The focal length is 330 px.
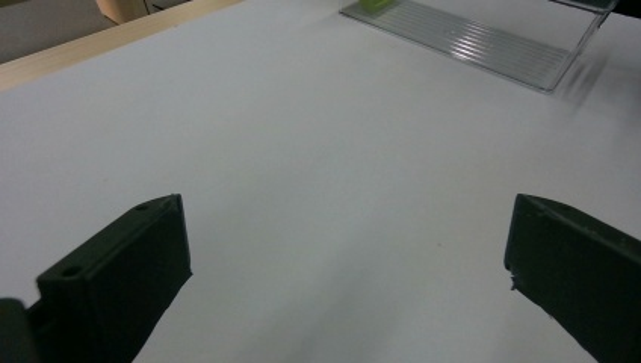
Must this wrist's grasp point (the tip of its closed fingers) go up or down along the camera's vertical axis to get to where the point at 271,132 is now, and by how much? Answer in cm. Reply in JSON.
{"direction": "up", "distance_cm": 4.5}

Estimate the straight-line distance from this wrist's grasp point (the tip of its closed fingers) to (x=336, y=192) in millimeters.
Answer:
107

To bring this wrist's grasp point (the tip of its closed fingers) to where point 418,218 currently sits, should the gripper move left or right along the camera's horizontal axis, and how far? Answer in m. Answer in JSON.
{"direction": "right", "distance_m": 0.053}

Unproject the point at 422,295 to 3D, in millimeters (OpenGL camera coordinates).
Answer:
(56, -62, -176)

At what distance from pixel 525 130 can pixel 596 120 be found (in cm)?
7.2

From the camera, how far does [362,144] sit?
0.25 meters

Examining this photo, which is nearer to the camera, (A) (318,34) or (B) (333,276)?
(B) (333,276)

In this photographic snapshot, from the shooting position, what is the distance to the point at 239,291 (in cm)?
17.4

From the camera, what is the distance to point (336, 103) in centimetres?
28.3

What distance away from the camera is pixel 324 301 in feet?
0.56

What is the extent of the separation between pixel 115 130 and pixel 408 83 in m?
0.25

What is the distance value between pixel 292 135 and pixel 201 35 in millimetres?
190

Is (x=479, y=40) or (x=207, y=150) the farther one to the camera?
(x=479, y=40)

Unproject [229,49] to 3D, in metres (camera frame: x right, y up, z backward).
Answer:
(-0.092, 0.136, -0.336)

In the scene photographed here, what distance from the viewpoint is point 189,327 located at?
0.529 feet

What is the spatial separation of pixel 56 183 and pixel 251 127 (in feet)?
0.45

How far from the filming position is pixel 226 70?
311 mm

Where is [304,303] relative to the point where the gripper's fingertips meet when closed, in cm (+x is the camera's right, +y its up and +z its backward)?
(-1.8, -5.7, -5.9)

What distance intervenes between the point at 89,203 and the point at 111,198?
0.01 m

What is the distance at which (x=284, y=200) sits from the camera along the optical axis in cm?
21.4

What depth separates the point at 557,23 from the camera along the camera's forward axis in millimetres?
400

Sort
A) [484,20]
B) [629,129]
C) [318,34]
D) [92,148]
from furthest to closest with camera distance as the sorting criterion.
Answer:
1. [484,20]
2. [318,34]
3. [629,129]
4. [92,148]

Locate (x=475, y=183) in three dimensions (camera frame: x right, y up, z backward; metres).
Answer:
(0.110, -0.002, -0.229)

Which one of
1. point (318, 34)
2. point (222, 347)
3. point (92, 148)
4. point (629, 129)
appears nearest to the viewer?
point (222, 347)

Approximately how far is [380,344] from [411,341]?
1.6 centimetres

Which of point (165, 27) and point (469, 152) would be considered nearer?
point (469, 152)

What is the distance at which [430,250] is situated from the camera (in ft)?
0.64
